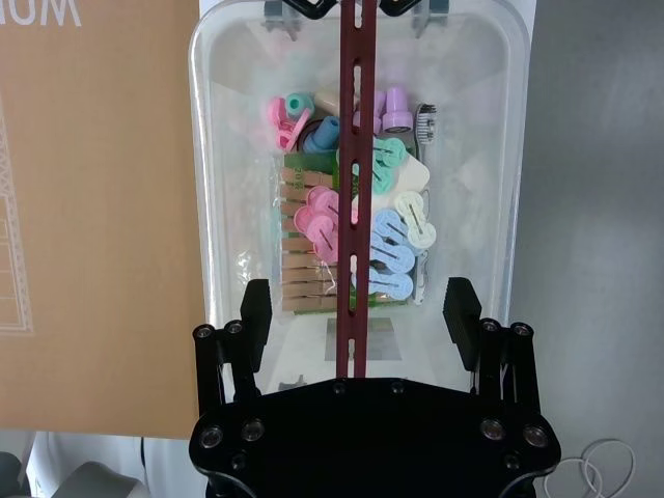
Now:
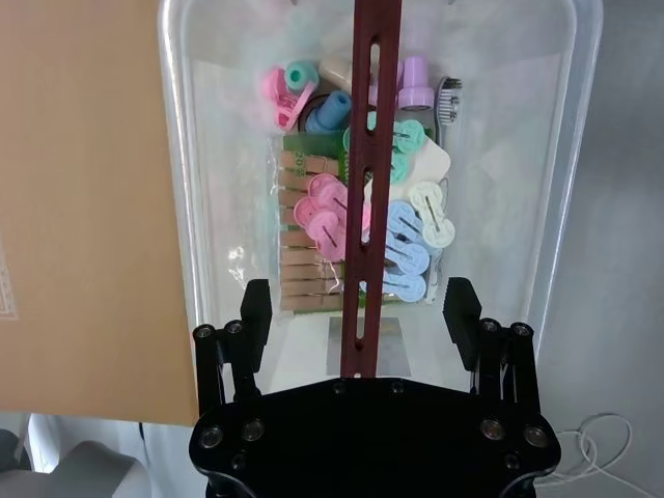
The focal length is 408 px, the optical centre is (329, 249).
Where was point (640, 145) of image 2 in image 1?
[613, 174]
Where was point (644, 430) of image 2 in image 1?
[647, 456]
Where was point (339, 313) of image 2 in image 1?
[336, 313]
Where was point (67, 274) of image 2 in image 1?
[83, 289]
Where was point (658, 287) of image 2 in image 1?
[644, 309]
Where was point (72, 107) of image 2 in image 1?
[97, 137]
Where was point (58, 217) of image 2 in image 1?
[78, 236]
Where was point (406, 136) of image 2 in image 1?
[389, 152]
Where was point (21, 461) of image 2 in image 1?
[22, 486]
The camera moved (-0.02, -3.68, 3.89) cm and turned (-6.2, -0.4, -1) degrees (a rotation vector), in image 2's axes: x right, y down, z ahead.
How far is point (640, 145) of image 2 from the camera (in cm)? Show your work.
In image 1: (613, 174)
Lens distortion: small
Without the rotation = (613, 174) rotated by (6.2, 0.4, 1) degrees = (626, 132)
Disparity in x = 626 − 640 = -14 px
Pixels from centre = 626 − 329 = 297 px
Depth = (focal length × move right − pixels from centre × move ahead) / disparity = (408 × (-0.02) − 297 × 3.89) / (-14) = (-8.16 − 1155.33) / (-14) = -1163.49 / (-14) = 83.1 cm
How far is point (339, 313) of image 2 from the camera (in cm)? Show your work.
In image 1: (336, 313)
Lens distortion: small
Without the rotation = (336, 313) rotated by (6.2, 0.4, 1) degrees = (338, 268)
Disparity in y = 268 − 313 = -45 px
Pixels from centre = 268 − 249 = 19 px
Depth = (focal length × move down − pixels from centre × move ahead) / disparity = (408 × (-3.68) − 19 × 3.89) / (-45) = (-1501.44 − 73.91) / (-45) = -1575.35 / (-45) = 35.0 cm
